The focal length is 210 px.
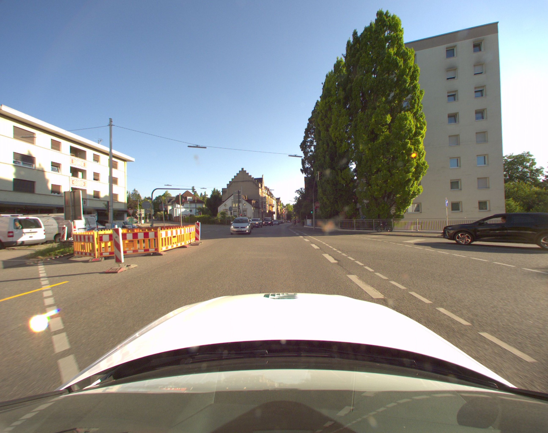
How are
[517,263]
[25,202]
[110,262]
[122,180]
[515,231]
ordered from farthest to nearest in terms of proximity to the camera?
[122,180], [25,202], [515,231], [110,262], [517,263]

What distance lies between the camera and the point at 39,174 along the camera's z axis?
940 inches

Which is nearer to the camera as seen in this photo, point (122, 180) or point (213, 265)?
point (213, 265)

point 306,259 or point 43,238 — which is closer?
point 306,259

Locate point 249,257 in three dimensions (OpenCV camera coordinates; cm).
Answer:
(-108, 157, 773)

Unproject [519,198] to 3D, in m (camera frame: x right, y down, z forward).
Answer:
(57.61, -4.02, 48.83)

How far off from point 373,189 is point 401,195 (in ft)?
8.68

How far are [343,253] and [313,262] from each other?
1948 mm

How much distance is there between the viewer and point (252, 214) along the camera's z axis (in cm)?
6316

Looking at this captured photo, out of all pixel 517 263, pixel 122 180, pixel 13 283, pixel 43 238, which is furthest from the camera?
pixel 122 180

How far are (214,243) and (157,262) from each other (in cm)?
514

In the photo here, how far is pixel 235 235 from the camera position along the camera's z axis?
1743 centimetres

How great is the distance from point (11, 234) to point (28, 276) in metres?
8.06

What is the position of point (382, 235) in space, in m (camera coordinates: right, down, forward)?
(9.23, 1.77, 18.16)

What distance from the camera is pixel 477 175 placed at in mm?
24893

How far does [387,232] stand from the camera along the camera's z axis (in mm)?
19983

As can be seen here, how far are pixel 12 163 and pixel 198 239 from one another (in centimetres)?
2605

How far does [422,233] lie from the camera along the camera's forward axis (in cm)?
1837

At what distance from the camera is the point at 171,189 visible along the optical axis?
2618 cm

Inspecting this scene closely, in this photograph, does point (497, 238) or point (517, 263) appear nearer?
point (517, 263)

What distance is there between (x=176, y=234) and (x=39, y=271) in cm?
446

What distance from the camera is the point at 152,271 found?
5.91 metres

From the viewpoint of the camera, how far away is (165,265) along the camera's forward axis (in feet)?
21.7
